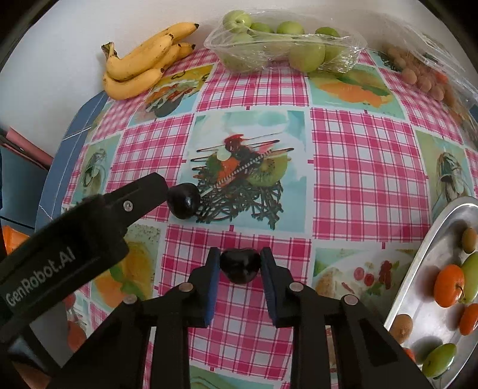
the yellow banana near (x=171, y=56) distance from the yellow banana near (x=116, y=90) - 12 centimetres.
